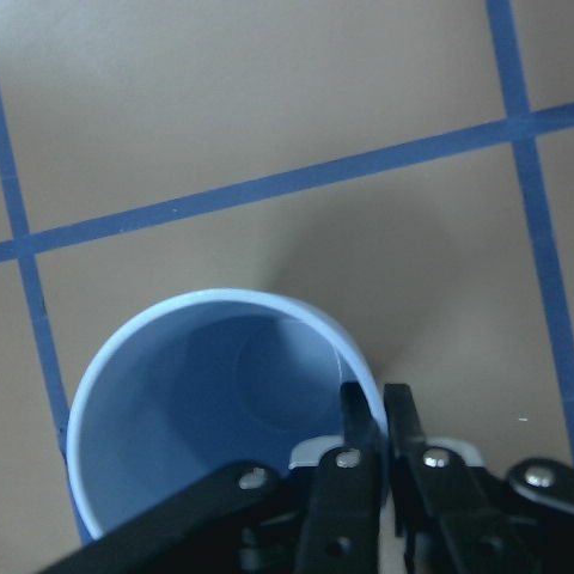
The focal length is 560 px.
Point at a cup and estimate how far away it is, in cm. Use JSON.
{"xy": [217, 377], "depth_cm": 22.6}
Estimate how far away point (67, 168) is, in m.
0.265
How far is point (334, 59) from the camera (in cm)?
24.0
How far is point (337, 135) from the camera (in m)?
0.243
